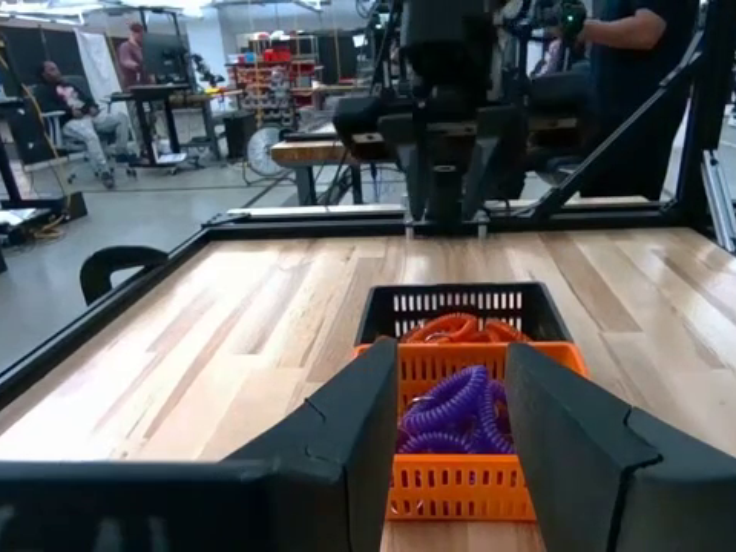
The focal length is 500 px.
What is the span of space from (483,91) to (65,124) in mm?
4767

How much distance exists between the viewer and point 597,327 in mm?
463

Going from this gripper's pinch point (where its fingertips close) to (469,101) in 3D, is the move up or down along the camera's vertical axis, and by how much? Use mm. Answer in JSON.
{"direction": "up", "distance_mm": 145}

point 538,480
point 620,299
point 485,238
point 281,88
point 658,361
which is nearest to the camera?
point 538,480

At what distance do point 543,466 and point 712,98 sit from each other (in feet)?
2.585

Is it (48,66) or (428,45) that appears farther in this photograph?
(48,66)

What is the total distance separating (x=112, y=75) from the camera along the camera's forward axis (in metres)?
4.353

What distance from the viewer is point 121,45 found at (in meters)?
4.289

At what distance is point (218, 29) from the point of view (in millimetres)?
4447

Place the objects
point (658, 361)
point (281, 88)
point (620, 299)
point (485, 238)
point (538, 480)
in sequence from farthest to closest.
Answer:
point (281, 88), point (485, 238), point (620, 299), point (658, 361), point (538, 480)

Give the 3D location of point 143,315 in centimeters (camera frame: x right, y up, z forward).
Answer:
(-25.3, -4.5, 58.9)

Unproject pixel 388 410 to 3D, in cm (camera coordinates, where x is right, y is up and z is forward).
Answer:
(0.4, -2.3, 8.4)

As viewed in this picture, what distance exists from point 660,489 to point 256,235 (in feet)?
2.823

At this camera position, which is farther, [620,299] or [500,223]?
[500,223]

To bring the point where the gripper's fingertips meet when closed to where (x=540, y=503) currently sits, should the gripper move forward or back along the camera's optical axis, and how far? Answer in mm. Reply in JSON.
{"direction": "back", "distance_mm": 24}

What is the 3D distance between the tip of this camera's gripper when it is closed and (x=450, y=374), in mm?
253

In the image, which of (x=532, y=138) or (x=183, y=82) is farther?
(x=183, y=82)

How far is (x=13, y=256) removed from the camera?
3.686m

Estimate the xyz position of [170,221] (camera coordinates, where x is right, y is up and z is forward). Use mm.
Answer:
(-1435, 400, 3802)

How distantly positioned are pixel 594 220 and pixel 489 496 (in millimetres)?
600

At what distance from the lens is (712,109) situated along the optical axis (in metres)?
0.660

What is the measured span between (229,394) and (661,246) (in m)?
0.595

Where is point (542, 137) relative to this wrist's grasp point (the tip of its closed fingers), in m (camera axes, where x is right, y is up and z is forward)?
(0.108, 0.123, 0.249)

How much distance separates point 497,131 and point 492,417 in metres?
0.193

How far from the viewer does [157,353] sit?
0.495 meters

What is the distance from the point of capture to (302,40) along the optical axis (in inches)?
147.42

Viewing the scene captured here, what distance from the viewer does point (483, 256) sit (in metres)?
0.677
